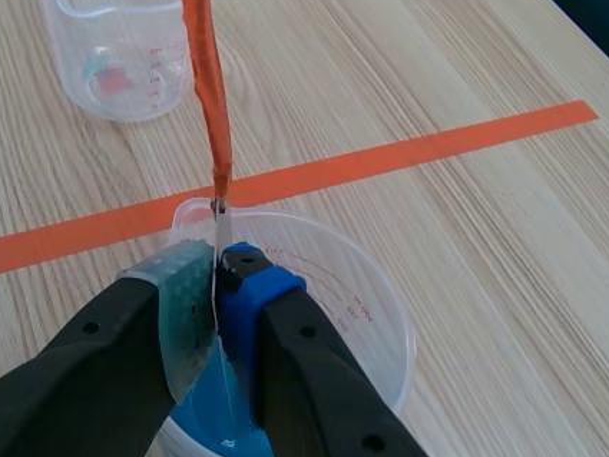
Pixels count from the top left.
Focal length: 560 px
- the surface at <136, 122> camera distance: 324 millimetres.
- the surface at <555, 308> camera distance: 321 millimetres.
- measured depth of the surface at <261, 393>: 102 millimetres.
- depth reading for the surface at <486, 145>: 382 millimetres.
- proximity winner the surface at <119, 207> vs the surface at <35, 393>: The surface at <35, 393>.
